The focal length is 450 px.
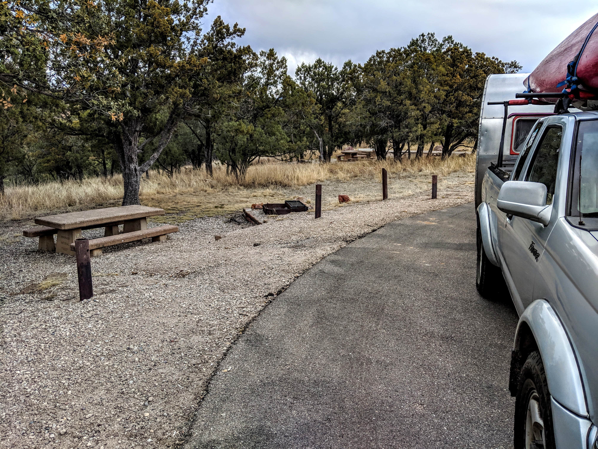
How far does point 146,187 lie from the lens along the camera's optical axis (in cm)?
1902

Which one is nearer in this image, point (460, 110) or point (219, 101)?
point (219, 101)

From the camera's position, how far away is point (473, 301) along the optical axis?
15.7ft

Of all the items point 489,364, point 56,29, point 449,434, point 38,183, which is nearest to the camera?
point 449,434

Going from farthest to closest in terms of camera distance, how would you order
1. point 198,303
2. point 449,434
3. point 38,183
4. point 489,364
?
point 38,183
point 198,303
point 489,364
point 449,434

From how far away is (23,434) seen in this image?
2.86m

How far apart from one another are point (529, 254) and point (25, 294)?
6161 millimetres

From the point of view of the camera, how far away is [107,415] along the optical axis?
3043 mm

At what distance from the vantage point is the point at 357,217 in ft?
34.1

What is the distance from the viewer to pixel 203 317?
4.64 m

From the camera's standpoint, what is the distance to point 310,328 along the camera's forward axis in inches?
167

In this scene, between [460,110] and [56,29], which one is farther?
[460,110]

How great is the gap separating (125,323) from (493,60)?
99.4 ft

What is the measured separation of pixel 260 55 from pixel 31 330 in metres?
22.1

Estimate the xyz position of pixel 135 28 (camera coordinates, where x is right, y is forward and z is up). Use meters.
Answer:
(-4.53, 12.34, 5.42)

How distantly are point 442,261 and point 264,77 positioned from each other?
20.1 m

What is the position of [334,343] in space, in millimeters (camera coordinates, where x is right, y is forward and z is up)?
(313, 3908, -1043)

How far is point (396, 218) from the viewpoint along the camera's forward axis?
32.3 ft

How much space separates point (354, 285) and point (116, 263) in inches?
171

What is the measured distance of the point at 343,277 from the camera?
5727 millimetres

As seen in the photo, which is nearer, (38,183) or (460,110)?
(38,183)

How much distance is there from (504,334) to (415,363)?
102cm

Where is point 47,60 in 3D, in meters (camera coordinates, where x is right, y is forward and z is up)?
(-4.20, 7.45, 2.74)
